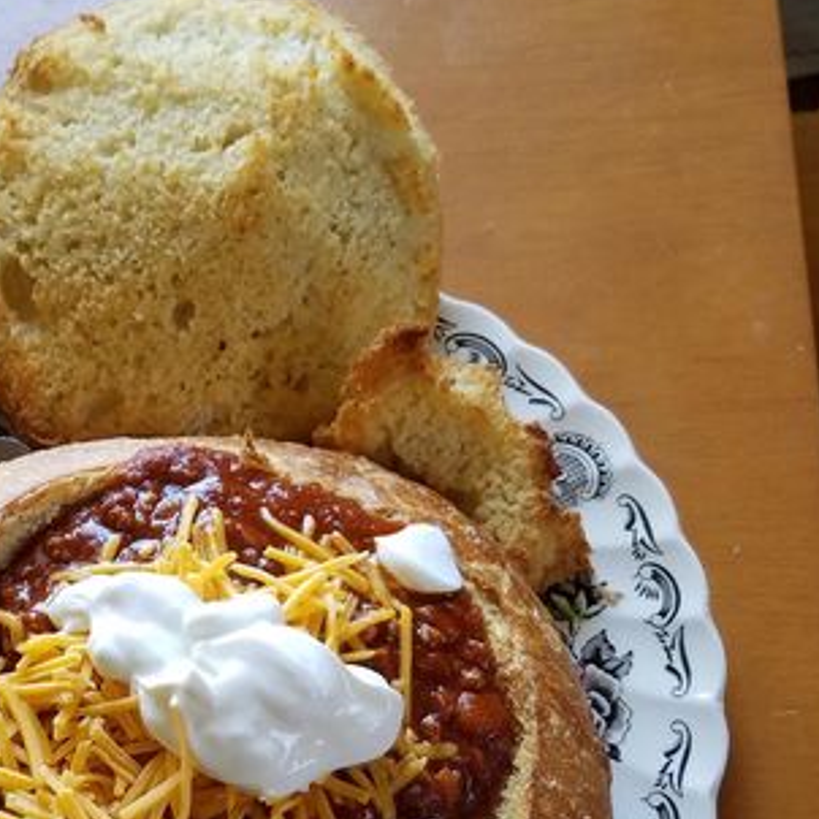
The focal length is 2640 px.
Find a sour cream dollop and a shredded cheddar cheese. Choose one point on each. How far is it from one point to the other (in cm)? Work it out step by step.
Sour cream dollop: pixel (231, 679), depth ≈ 55.5 cm
Shredded cheddar cheese: pixel (145, 787), depth ≈ 56.6 cm
Difference in the image plane ≈ 3.0 cm
Depth difference = 56.6 − 55.5 = 1.1 cm
Distance = √(difference in the image plane² + depth difference²) = √(3.0² + 1.1²) = 3.2 cm
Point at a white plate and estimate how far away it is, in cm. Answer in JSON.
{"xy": [606, 641], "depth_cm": 66.3}
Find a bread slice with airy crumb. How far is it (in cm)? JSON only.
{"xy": [188, 218], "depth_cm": 66.6}
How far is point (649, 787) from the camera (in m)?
0.646
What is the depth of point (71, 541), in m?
0.611
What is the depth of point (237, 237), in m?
0.666
